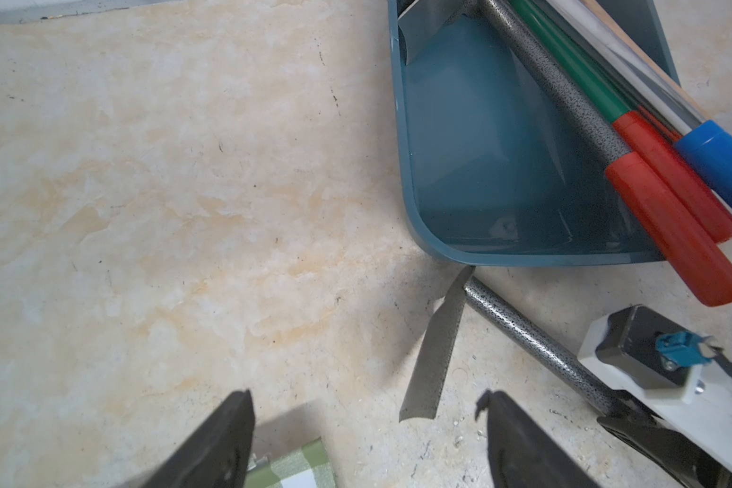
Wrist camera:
### Is the grey blade at x=431, y=10 on the gripper's right or left side?
Right

### Tell me whether the speckled grey shaft at x=589, y=124 sits left of the fingers. True or false?
False

### find the forward offset of the grey blade at x=431, y=10 from the fingertips along the tool axis
Approx. 11.3 inches

### As seen by the hand camera, should the hand move up or down to line up on the speckled grey shaft at x=589, y=124?
Up

